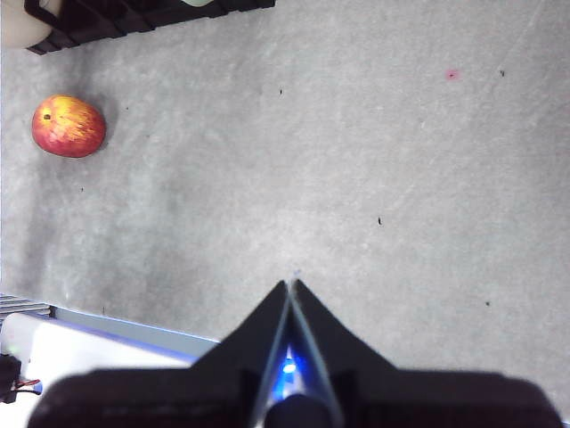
Operator: Where is the apple left-right relative to the gripper fingers, and how far in centimeters?
Robot: left by 25.5 centimetres
Operator: Checking: how far is the apple from my camera right now in centimeters?
Robot: 46.2 centimetres
